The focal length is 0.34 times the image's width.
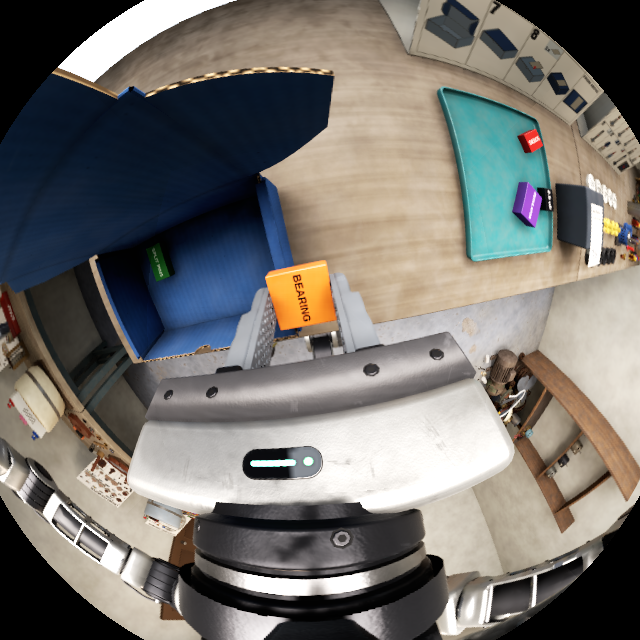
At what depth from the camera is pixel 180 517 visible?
0.899 meters

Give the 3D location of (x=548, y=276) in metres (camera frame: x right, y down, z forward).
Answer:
(0.440, -0.084, 0.253)

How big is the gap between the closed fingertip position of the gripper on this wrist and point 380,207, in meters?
0.147

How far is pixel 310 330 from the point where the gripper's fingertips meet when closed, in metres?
0.133

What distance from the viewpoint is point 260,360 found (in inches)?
3.92

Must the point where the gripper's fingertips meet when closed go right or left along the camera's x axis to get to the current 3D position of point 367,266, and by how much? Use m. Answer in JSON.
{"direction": "right", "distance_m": 0.067}

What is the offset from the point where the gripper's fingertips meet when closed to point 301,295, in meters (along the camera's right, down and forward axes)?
(0.000, 0.003, -0.010)

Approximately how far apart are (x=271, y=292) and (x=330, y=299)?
3.9cm

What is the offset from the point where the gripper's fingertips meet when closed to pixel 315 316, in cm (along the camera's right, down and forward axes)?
(0.9, 1.7, -0.3)

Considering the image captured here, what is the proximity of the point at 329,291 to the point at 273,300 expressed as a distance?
3.7 cm

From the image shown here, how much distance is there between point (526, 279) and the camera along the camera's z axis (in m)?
0.256

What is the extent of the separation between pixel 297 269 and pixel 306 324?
3.9cm

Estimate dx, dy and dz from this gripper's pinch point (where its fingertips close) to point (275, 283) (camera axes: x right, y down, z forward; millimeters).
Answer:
(-16, -4, -14)

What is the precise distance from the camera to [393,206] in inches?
8.45

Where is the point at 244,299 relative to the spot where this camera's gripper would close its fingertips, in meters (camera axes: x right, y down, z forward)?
(-0.079, -0.006, 0.103)

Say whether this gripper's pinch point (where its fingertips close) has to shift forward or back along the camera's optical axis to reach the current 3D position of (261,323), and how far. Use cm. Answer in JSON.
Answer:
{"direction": "back", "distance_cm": 3.7}

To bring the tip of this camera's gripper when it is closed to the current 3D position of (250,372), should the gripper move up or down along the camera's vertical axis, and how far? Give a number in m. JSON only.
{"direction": "down", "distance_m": 0.036}

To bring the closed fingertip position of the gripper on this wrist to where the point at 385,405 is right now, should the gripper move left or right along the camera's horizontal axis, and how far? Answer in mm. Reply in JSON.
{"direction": "right", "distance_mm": 28}

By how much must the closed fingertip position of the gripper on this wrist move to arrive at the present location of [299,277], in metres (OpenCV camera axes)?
(-0.001, -0.008, -0.015)

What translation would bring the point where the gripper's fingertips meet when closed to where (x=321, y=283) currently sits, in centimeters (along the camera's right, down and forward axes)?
(1.3, -0.4, -1.3)
